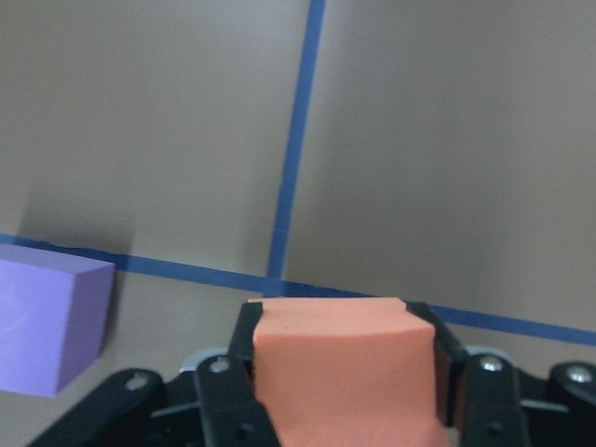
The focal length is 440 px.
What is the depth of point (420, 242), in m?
0.282
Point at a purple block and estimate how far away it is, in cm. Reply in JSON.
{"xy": [54, 293], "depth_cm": 20.0}
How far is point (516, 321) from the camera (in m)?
0.287
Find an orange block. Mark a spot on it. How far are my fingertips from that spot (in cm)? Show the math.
Where the fingertips would meet: at (337, 327), depth ~ 15.9 cm
Orange block: at (345, 367), depth ~ 12.9 cm
Forward = object depth - fingertip depth = 12.9 - 15.9 = -3.0 cm
Right of the fingertips ~ 0.0 cm
Down from the fingertips ~ 0.5 cm
Total distance = sqrt(forward**2 + right**2 + down**2) = sqrt((-3.0)**2 + 0.0**2 + 0.5**2) = 3.0 cm
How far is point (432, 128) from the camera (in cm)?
28.5
